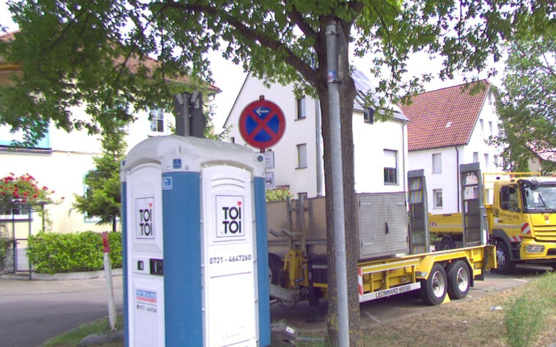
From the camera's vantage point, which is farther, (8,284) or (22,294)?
(8,284)

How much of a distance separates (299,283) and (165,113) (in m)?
14.3

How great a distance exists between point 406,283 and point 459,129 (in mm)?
33145

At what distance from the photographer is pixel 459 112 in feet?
132

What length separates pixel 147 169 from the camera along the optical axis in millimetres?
4660

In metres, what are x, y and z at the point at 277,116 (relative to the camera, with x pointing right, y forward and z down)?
(0.00, 5.90, -0.67)

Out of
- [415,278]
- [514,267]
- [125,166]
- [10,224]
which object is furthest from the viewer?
[10,224]

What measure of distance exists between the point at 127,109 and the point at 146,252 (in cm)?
457

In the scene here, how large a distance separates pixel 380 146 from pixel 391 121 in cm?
217

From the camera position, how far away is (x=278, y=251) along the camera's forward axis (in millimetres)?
8517

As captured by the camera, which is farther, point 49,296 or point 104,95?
point 49,296

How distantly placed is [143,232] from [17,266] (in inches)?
555

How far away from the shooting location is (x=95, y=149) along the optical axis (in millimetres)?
18343

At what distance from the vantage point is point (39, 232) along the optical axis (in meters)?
14.6

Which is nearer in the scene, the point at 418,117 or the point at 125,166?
the point at 125,166

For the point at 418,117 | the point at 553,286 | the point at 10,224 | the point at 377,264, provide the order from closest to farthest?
the point at 377,264 → the point at 553,286 → the point at 10,224 → the point at 418,117

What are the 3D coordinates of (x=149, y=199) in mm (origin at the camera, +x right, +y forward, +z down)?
(-1216, 4580, 241)

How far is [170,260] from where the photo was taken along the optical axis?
14.0ft

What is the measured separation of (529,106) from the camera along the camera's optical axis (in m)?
19.8

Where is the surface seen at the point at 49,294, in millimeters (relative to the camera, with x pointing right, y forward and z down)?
(-5771, 12187, 2954)

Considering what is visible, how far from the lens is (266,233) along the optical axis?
4.90 metres

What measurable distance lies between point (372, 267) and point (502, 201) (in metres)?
8.18

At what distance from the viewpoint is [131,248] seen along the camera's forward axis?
15.8 ft
